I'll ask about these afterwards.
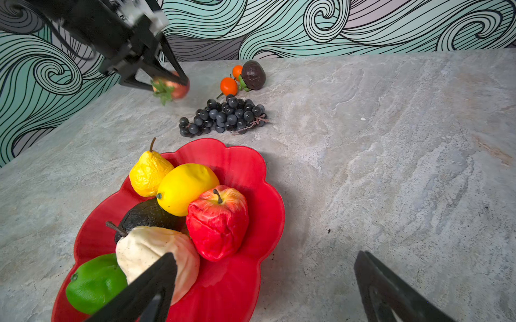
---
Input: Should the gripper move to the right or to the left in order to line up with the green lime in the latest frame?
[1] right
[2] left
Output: [2]
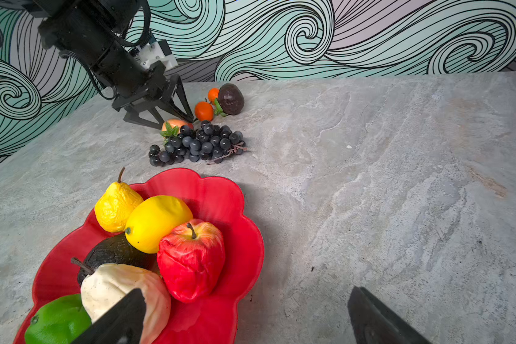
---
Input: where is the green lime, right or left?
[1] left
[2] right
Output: [1]
